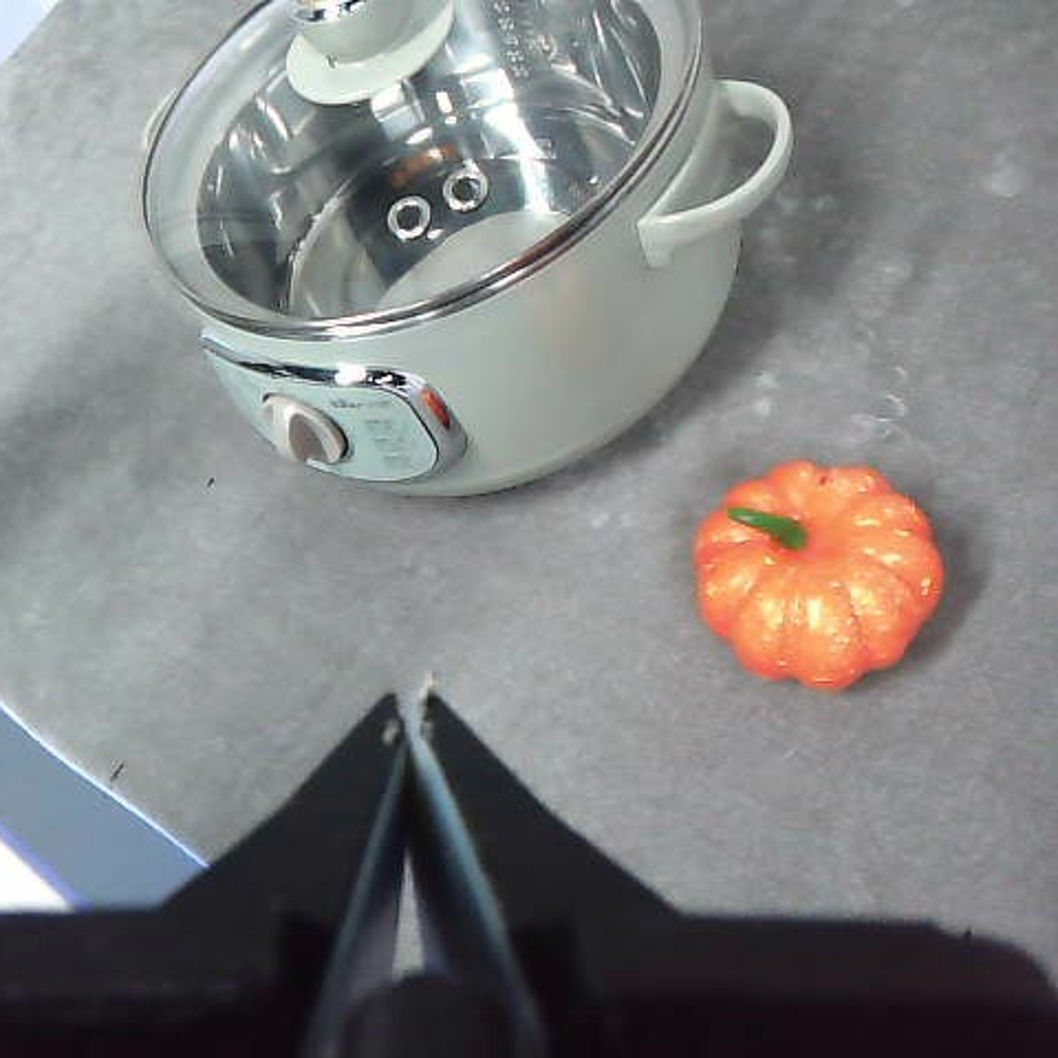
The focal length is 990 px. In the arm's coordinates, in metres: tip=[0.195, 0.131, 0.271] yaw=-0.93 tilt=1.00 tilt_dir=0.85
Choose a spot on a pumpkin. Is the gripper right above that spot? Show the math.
Pumpkin: pixel (823, 569)
Spot straight below the gripper: (636, 1012)
Offset right in the image ≈ 0.086 m
Offset up in the image ≈ 0.125 m
Image right, in the arm's axes = (cos(yaw), sin(yaw)) = (cos(-0.93), sin(-0.93)) = (0.598, -0.802)
Image up, in the arm's axes = (-sin(yaw), cos(yaw)) = (0.802, 0.598)
Move = offset right × image right + offset up × image up = 0.086 × (0.598, -0.802) + 0.125 × (0.802, 0.598) = (0.152, 0.006) m
Goal = tip + move = (0.195, 0.131) + (0.152, 0.006) = (0.347, 0.137) m
Length of the move = √(0.152² + 0.006²) = 0.152 m
Lined up (within 0.02 m)? 0.152 ≥ 0.02, so no
